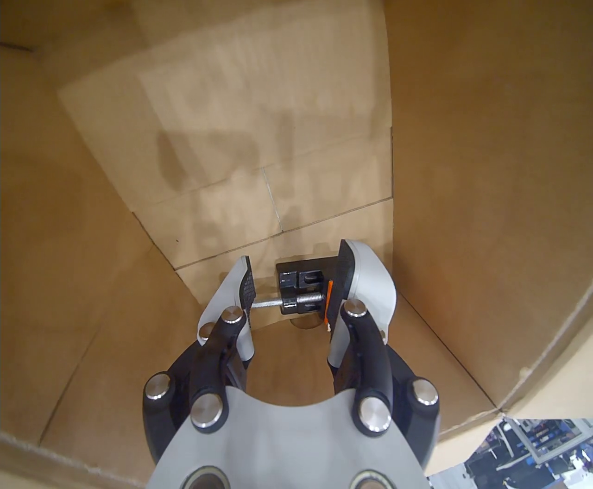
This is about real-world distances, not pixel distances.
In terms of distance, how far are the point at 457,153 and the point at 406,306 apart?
167 mm

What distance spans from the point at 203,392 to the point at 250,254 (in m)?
0.166

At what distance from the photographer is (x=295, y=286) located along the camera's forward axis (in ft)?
0.760

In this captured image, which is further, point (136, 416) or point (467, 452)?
point (467, 452)

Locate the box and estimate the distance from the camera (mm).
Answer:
(463, 162), 120 mm

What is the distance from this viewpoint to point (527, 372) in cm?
11.4

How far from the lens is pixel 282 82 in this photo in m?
0.152

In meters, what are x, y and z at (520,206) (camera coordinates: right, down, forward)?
(0.105, -0.017, 0.096)

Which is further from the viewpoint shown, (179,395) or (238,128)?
(238,128)

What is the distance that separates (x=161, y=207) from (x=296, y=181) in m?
0.115

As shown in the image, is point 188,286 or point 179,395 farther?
point 188,286

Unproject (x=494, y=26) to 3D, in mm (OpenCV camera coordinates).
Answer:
(83, -90, 78)

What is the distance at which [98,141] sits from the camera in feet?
0.480

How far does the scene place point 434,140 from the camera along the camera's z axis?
13.7 centimetres

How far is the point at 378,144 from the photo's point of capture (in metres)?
0.189

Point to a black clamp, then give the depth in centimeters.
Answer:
[302, 285], 23.1 centimeters

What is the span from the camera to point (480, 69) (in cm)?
9.2

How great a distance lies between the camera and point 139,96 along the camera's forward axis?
0.138 m

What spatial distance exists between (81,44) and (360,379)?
0.224 m
